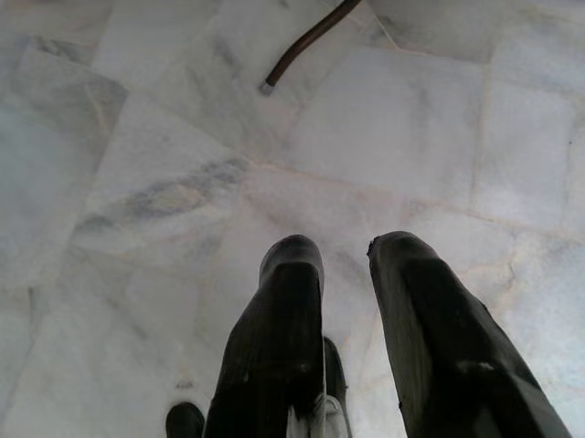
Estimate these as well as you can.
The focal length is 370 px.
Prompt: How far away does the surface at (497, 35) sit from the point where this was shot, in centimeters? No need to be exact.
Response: The surface at (497, 35) sits about 71 cm away.

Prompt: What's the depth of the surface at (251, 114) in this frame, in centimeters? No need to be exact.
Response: I'd say 76 cm.

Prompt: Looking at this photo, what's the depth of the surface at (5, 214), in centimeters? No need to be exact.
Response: I'd say 83 cm.

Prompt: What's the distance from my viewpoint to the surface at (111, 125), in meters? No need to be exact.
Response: I'd estimate 0.83 m.

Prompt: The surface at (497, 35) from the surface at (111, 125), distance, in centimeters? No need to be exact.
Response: Looks like 83 cm.

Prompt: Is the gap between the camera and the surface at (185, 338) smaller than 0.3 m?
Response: No

